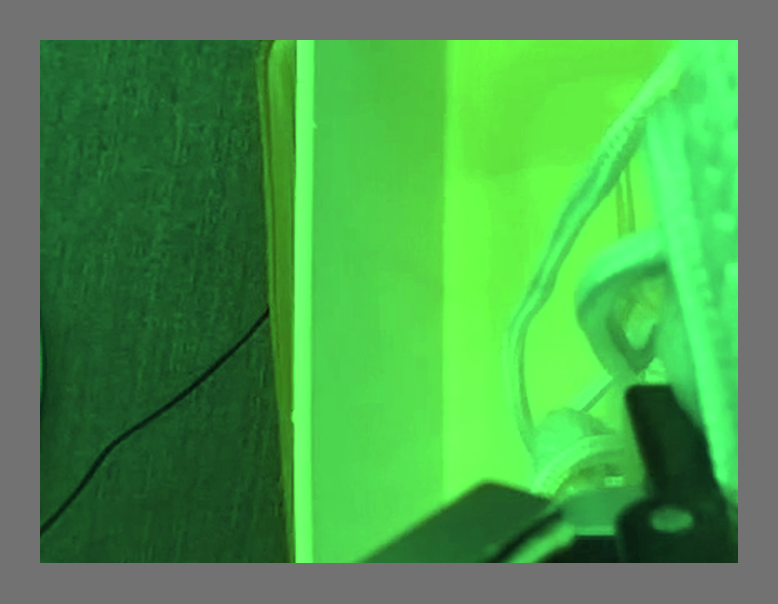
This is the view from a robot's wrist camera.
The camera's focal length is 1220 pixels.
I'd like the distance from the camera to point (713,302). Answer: 0.5 ft
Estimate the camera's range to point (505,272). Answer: 1.9 ft
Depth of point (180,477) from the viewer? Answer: 4.6 ft
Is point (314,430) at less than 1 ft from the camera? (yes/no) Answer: no
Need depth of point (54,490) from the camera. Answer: 4.8 ft
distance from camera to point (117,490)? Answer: 4.7 ft
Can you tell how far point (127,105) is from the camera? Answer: 4.9 ft
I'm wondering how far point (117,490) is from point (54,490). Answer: 0.3 ft
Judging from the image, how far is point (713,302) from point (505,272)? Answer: 1.4 ft
